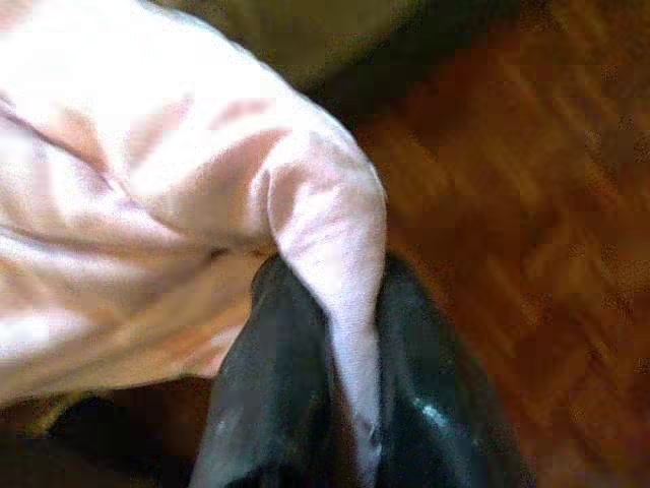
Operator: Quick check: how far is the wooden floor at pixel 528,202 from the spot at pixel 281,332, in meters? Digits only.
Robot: 0.885
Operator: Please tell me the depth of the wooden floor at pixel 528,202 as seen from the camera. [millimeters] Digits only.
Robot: 824
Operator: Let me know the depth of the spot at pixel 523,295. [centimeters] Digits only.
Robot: 81.3
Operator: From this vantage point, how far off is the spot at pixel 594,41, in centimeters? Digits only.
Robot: 90.4
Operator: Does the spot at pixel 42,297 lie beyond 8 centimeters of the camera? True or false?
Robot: True
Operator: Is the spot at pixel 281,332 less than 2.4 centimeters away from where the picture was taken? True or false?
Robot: False
